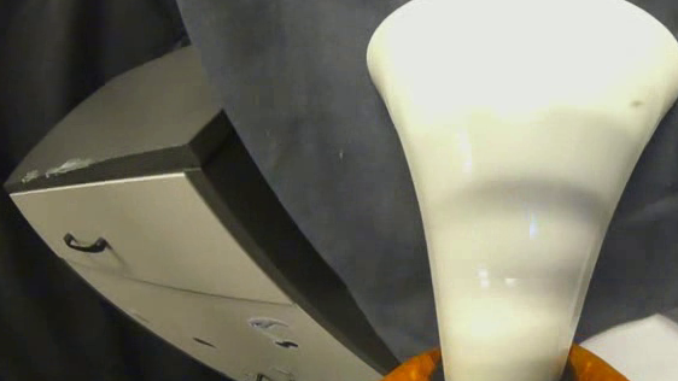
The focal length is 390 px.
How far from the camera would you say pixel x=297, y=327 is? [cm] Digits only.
35.7
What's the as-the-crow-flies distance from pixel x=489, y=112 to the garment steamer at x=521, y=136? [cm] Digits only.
1.1
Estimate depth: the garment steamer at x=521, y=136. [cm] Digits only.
9.1
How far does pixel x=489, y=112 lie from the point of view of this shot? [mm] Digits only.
95
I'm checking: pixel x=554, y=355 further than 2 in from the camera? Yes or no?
Yes.
